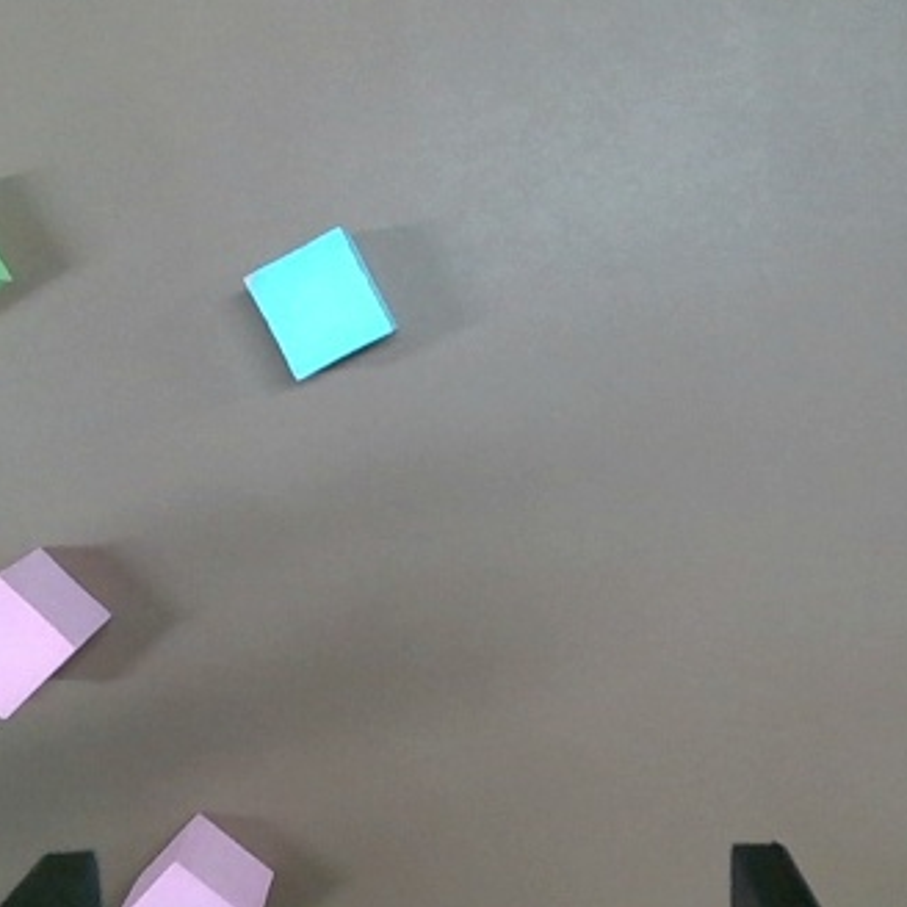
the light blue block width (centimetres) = 5.8
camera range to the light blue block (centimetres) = 56.3
